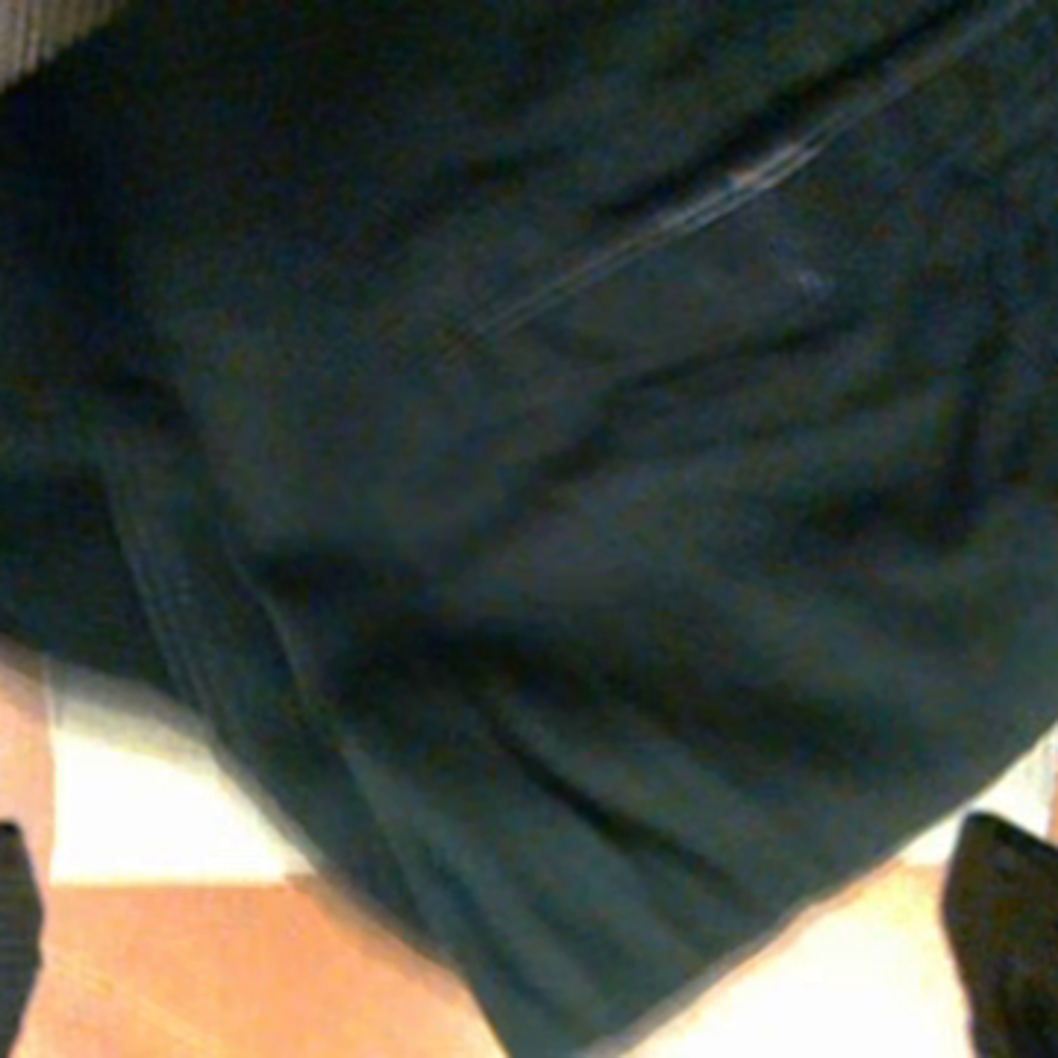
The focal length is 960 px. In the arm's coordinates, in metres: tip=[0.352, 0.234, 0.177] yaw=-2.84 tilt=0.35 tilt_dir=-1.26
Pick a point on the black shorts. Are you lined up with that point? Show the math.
Black shorts: pixel (674, 442)
Spot straight below the gripper: (499, 582)
Offset right in the image ≈ 0.049 m
Offset up in the image ≈ 0.041 m
Image right, in the arm's axes = (cos(yaw), sin(yaw)) = (cos(-2.84), sin(-2.84)) = (-0.955, -0.297)
Image up, in the arm's axes = (-sin(yaw), cos(yaw)) = (0.297, -0.955)
Move = offset right × image right + offset up × image up = 0.049 × (-0.955, -0.297) + 0.041 × (0.297, -0.955) = (-0.035, -0.054) m
Goal = tip + move = (0.352, 0.234) + (-0.035, -0.054) = (0.317, 0.180) m
Length of the move = √((-0.035)² + (-0.054)²) = 0.064 m
Lined up (within 0.02 m)? 0.064 ≥ 0.02, so no
